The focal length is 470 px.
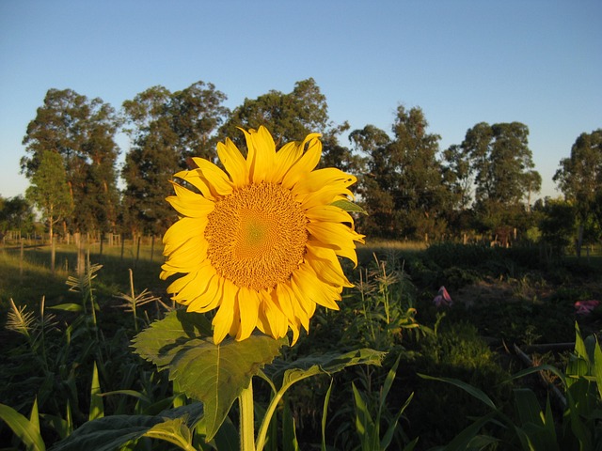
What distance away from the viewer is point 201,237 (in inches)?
45.3

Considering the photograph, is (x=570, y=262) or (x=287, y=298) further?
(x=570, y=262)

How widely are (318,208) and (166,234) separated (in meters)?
0.36

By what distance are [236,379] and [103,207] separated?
3850 centimetres

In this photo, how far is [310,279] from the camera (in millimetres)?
1158

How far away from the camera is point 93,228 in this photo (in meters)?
35.2

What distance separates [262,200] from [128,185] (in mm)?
33702

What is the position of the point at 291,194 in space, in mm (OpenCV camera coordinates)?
(-24, -78, 1161)

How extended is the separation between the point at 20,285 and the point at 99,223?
26514mm

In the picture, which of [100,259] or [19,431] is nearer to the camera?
[19,431]

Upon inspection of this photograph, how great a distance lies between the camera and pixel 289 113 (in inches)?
915

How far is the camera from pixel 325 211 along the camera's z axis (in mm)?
1107

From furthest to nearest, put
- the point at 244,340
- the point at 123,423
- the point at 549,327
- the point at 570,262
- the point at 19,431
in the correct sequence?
the point at 570,262 → the point at 549,327 → the point at 19,431 → the point at 123,423 → the point at 244,340

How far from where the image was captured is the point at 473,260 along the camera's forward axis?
37.5 feet

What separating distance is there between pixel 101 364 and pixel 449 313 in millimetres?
4312

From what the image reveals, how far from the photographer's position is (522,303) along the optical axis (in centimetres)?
660

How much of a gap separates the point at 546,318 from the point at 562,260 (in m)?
5.67

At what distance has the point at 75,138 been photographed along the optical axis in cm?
4009

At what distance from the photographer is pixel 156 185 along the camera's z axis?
30391mm

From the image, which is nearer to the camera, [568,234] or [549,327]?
[549,327]

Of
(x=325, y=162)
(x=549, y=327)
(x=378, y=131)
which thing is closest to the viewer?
(x=549, y=327)

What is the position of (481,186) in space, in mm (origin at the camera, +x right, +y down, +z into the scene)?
(17391, -3769, 45250)

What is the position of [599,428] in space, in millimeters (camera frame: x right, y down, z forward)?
(1480, 1009, 2322)
